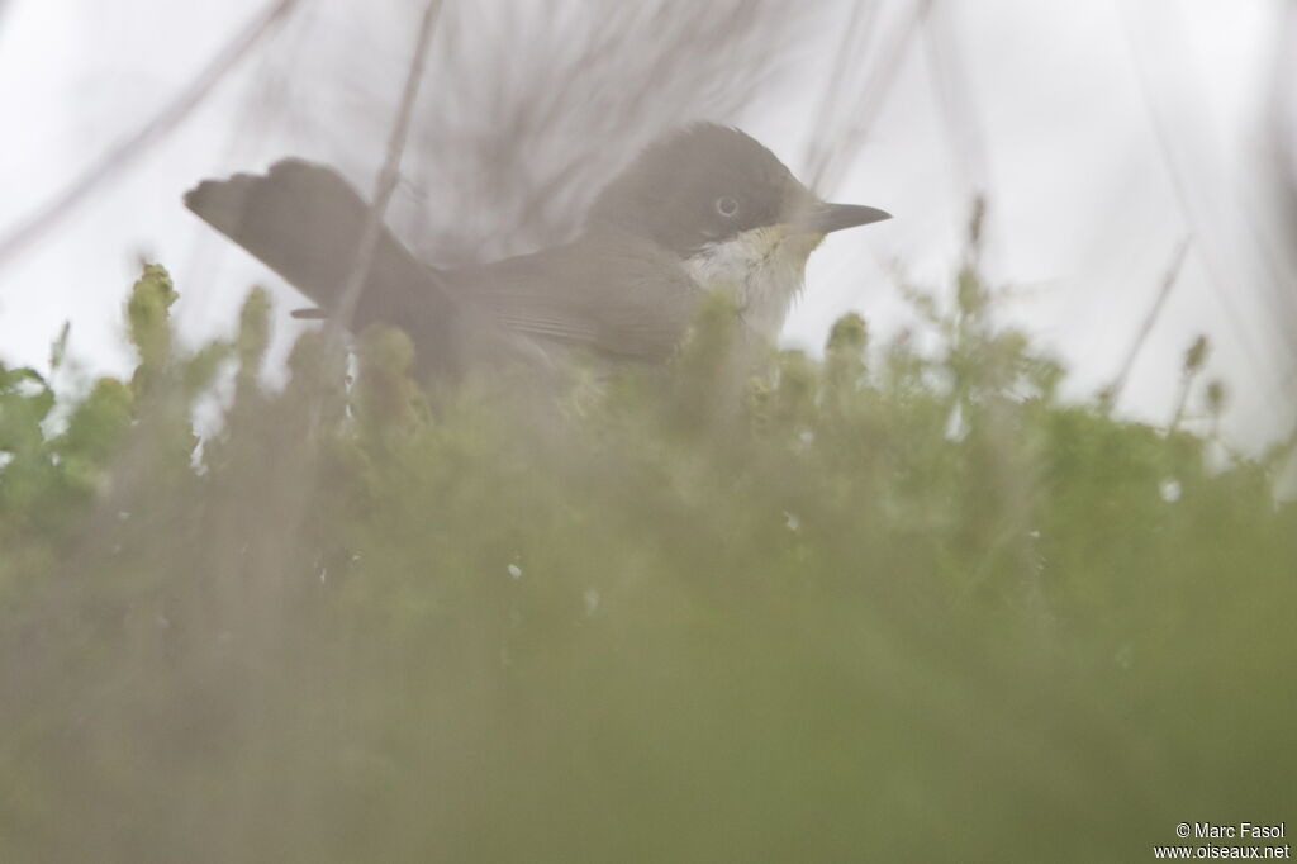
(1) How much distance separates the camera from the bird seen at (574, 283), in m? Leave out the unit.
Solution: 0.289
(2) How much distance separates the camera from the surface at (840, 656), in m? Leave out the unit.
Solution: 0.149
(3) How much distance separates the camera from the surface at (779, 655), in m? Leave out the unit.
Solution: 0.150
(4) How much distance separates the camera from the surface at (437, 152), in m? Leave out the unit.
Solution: 0.220
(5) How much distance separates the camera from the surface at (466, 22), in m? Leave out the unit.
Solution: 0.223
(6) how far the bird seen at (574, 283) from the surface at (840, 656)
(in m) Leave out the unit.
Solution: 0.147
